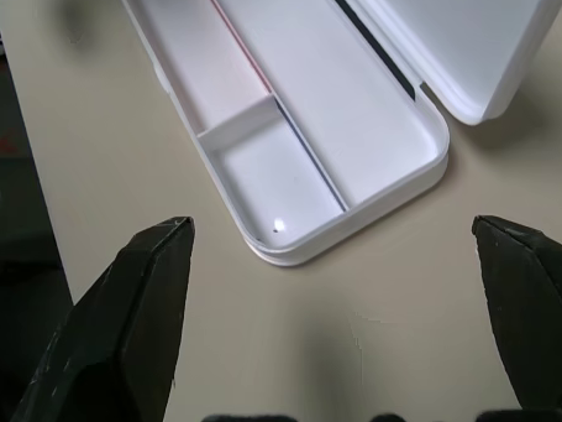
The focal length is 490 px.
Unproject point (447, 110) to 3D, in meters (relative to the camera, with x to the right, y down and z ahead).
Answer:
(0.067, -0.040, 0.192)

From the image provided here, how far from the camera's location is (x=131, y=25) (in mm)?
245

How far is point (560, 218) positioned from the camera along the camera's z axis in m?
0.17

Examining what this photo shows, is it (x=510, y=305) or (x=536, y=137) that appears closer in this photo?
(x=510, y=305)

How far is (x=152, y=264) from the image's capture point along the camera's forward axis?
9.7 cm

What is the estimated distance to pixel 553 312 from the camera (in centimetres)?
8.4

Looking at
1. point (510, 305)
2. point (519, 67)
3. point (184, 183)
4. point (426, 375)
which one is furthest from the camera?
point (184, 183)

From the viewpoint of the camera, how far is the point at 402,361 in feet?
0.54

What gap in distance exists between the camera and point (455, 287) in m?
0.17

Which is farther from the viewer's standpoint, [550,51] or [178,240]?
[550,51]

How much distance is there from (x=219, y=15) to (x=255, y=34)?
2.3 centimetres

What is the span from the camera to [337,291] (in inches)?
6.96

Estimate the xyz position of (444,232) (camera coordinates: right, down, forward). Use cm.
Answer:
(5.9, 0.8, 17.6)

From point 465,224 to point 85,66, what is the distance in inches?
7.57

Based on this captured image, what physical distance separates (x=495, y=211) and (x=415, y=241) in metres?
0.03

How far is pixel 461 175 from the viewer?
0.597ft

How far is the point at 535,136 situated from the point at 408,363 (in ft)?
0.32

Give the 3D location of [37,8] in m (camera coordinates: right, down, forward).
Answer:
(-0.131, -0.109, 0.264)

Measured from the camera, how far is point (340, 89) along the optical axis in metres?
0.20

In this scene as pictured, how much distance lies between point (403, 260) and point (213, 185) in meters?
0.08

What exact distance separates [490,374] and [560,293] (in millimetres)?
86

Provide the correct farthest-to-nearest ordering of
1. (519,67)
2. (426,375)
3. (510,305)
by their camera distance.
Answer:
(426,375) > (519,67) > (510,305)

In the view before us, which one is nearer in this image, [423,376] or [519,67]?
[519,67]
